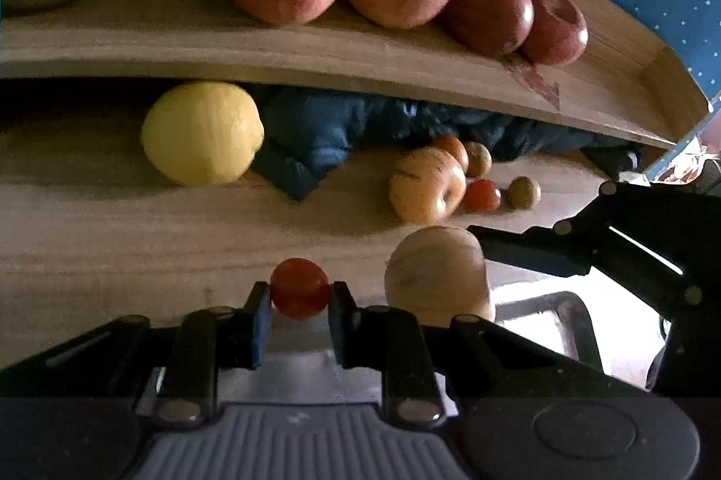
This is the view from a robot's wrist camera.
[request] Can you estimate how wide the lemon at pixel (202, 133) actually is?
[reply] 6.3 cm
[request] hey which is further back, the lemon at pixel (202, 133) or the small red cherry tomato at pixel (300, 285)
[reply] The lemon
